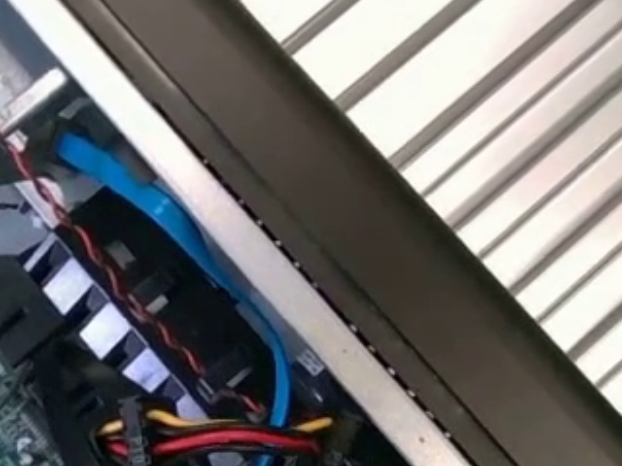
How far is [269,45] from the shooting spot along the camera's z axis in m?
0.206

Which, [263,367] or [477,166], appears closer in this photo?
[263,367]

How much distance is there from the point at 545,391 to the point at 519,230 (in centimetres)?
20.4

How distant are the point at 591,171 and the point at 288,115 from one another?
23.7cm

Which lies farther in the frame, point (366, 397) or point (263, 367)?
point (263, 367)

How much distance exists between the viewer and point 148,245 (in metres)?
0.259

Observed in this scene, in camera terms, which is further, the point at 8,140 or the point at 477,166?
the point at 477,166

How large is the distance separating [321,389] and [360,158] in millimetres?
64

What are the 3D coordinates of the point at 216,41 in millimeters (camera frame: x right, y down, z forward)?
(-24, -49, 202)

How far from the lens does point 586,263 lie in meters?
0.377

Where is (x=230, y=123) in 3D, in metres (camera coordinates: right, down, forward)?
(-0.021, -0.027, 0.196)

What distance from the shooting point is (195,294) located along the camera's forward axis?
0.836 feet

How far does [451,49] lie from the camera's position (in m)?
0.399

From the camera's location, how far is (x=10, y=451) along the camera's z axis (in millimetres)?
322

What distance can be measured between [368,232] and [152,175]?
58mm

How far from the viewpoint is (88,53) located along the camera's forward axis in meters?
0.202

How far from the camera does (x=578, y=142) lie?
0.390m
